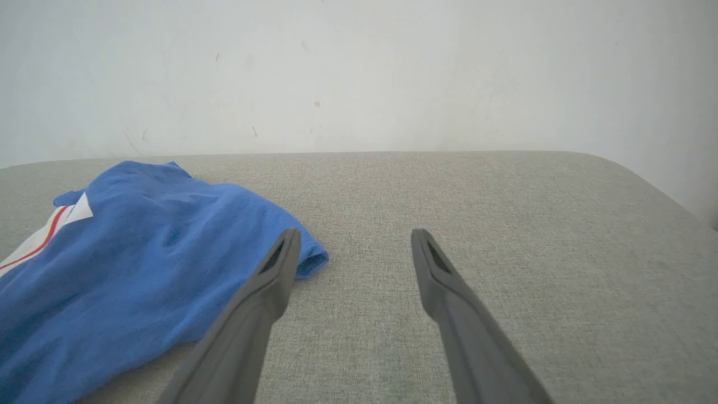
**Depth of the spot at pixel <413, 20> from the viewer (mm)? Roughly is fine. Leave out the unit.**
398

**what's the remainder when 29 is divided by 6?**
The remainder is 5, since 6 times 4 is 24.

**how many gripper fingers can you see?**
Two fingers

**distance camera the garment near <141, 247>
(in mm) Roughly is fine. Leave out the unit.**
171

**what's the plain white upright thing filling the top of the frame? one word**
Wall

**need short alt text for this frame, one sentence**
A gripper reaches over a grey woven surface with a crumpled blue cloth lying on the left.

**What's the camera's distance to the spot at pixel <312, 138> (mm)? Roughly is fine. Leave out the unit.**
526

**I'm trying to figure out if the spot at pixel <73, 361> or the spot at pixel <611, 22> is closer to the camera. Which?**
spot at pixel <73, 361>

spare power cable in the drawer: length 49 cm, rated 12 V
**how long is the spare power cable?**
49 cm

